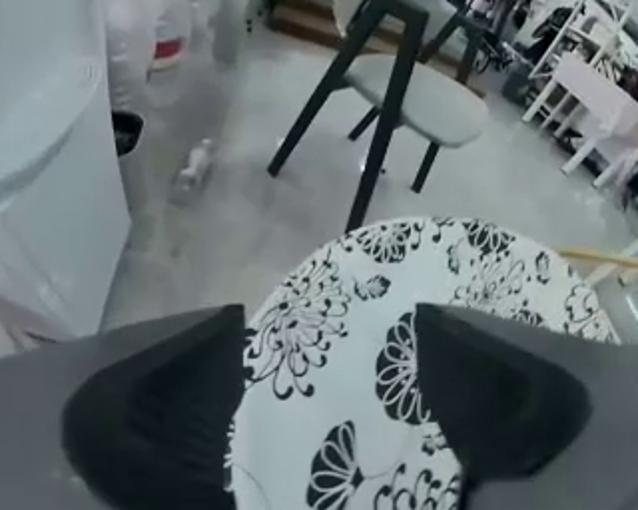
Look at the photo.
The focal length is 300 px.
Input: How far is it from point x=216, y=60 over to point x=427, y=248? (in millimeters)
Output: about 1338 mm
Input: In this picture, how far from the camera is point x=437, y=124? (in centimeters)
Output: about 53.3 cm
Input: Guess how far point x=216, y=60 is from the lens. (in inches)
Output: about 44.7 in
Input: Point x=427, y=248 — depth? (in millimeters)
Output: about 288 mm
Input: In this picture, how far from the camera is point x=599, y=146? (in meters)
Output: about 1.870 m
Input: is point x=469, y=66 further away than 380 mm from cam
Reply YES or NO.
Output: YES
